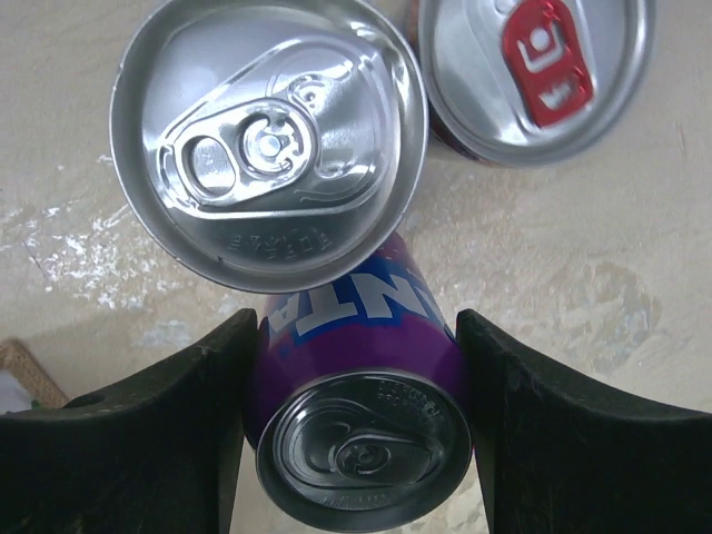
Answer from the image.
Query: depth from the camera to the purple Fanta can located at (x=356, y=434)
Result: 4.1 inches
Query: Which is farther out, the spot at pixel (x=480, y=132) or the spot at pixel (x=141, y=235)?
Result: The spot at pixel (x=141, y=235)
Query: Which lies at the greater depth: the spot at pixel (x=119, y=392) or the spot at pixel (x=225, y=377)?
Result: The spot at pixel (x=225, y=377)
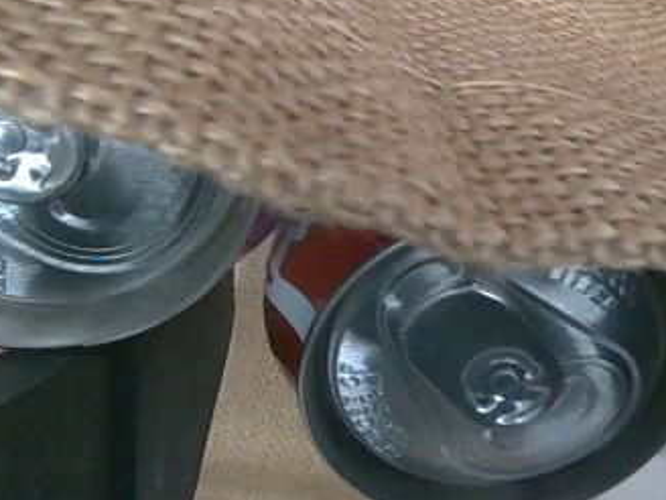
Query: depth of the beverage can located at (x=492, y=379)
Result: 4.3 inches
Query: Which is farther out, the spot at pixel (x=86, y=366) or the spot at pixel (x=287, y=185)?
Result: The spot at pixel (x=86, y=366)
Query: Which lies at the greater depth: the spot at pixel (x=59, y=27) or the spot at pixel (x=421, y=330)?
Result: The spot at pixel (x=421, y=330)
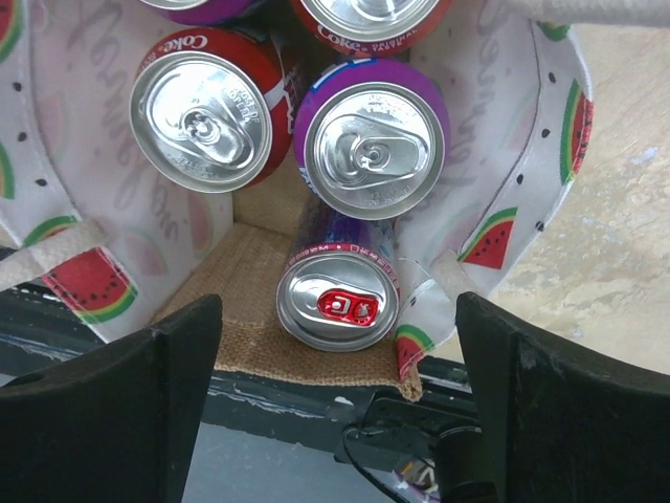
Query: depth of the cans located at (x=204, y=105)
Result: 5.9 inches
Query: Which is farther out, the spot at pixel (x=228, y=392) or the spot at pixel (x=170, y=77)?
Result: The spot at pixel (x=228, y=392)
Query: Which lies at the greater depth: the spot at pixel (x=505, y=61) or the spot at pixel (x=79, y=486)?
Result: The spot at pixel (x=505, y=61)
